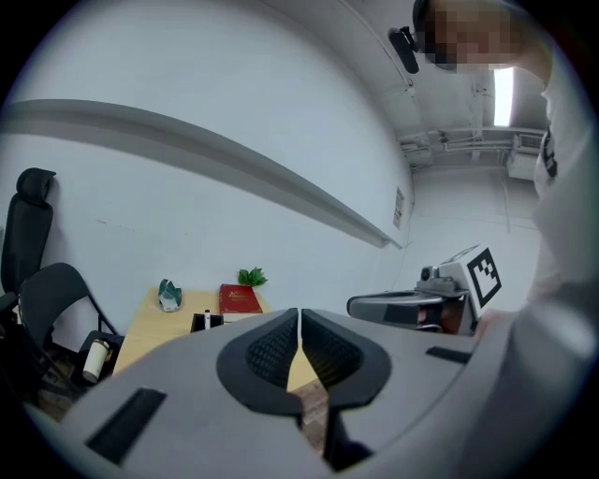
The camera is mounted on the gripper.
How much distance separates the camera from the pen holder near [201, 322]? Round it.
I'd say 13 in.
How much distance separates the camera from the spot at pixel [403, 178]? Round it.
I'd say 77 in.
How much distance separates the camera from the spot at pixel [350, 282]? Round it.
I'd say 60 in.
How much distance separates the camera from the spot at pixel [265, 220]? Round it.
I'd say 33 in.
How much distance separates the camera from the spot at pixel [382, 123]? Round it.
I'd say 56 in.
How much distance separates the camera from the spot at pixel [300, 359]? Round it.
I'd say 17 in.
